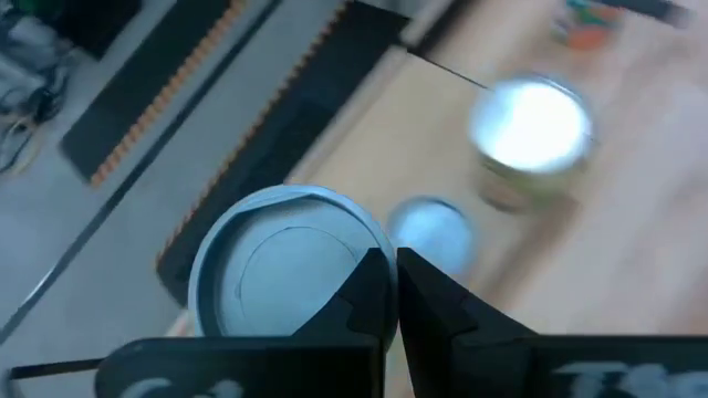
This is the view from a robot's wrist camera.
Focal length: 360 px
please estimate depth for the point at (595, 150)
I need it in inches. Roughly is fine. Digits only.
13
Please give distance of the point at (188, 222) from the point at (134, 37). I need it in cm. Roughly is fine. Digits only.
130
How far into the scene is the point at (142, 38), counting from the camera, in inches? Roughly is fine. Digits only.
79
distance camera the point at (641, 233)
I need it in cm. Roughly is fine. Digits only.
30
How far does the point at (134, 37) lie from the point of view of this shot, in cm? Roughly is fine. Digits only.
204
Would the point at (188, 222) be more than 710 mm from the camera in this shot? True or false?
true
